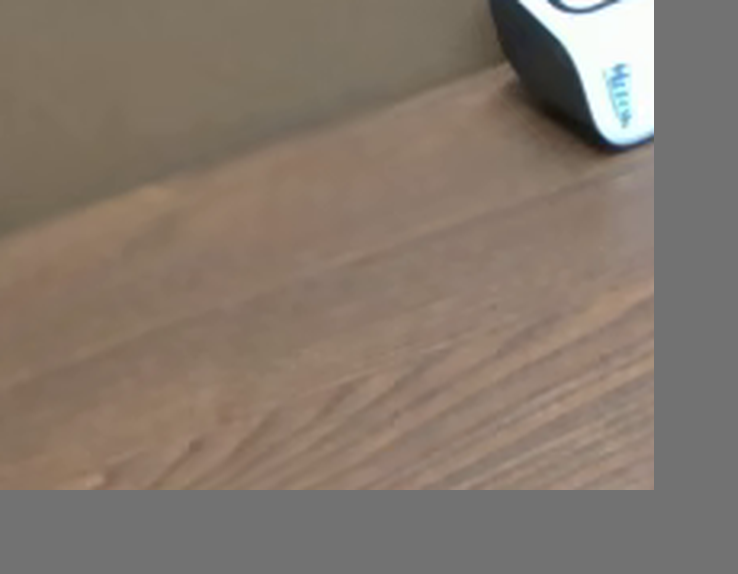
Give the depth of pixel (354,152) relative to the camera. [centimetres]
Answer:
58.0
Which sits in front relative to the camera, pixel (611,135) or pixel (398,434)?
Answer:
pixel (398,434)
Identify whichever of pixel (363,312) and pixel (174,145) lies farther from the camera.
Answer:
pixel (174,145)
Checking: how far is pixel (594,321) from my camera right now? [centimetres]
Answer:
39.1
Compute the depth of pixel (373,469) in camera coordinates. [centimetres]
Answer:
36.5
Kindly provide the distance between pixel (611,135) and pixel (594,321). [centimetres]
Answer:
12.9
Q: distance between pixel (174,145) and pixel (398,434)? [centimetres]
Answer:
31.6
